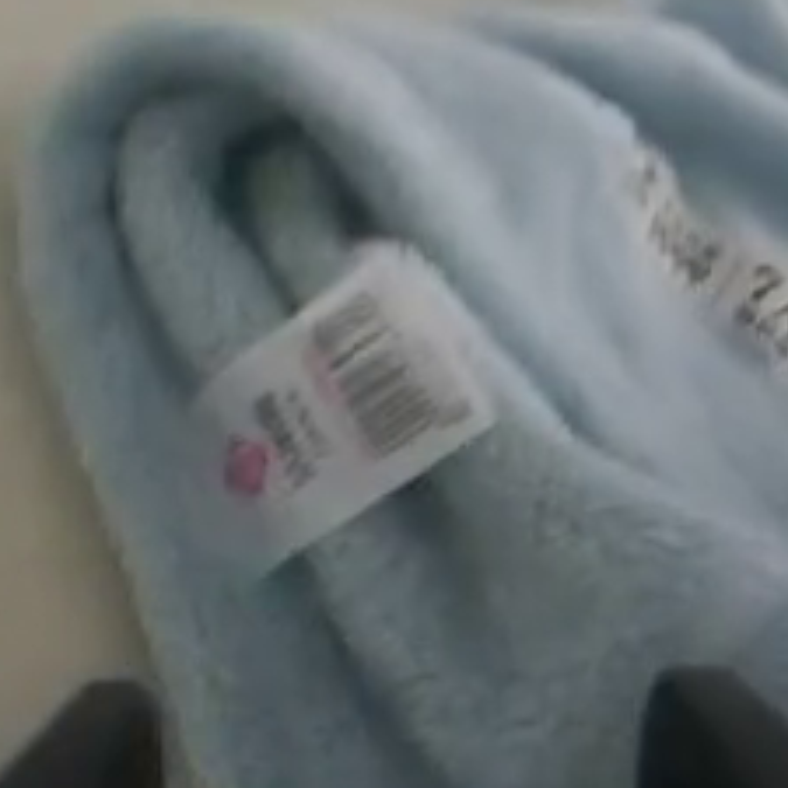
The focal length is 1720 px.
- To grasp the barcode tag near x=358, y=394, what opening width is needed?
- Approximately 0.045 metres.
- Which of the barcode tag near x=358, y=394 and the small white label near x=740, y=278 is the camera farther from?
- The small white label.
